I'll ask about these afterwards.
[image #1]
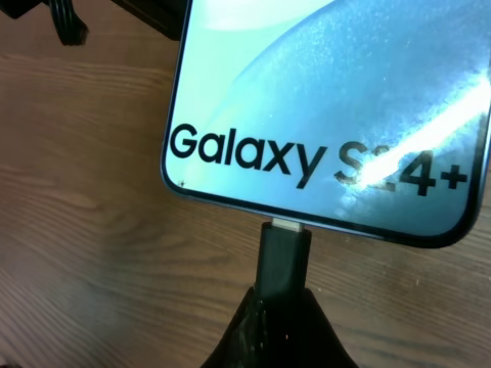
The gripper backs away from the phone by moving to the left.
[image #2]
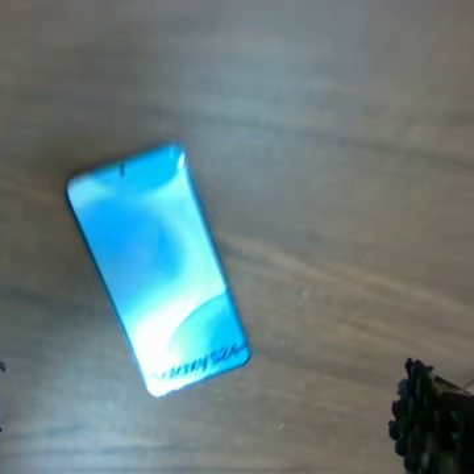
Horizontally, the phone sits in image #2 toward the left.
